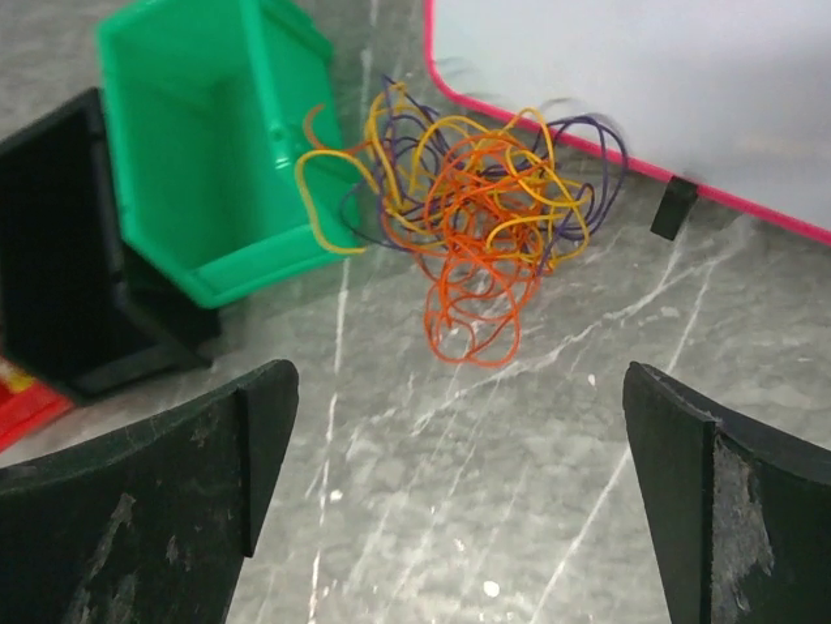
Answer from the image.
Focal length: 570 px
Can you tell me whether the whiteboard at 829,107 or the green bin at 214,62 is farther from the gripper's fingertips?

The green bin.

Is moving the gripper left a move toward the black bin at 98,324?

Yes.

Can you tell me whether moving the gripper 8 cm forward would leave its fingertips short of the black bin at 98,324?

Yes.

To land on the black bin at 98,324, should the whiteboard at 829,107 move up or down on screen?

Down.

